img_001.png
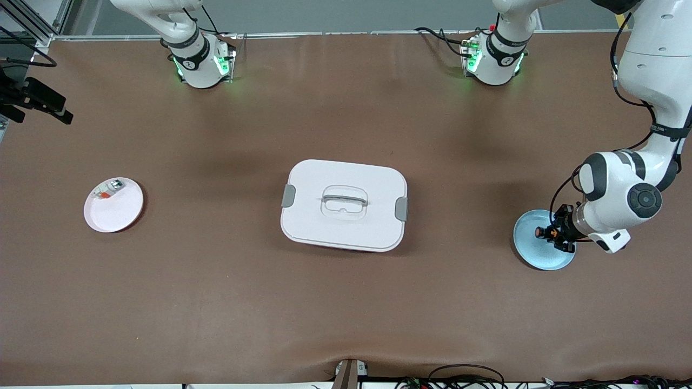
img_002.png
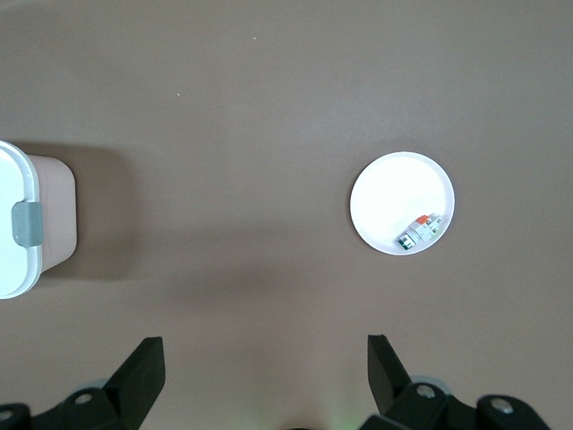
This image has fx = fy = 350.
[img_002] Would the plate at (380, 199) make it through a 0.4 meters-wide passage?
yes

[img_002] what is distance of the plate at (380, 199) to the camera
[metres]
about 0.630 meters

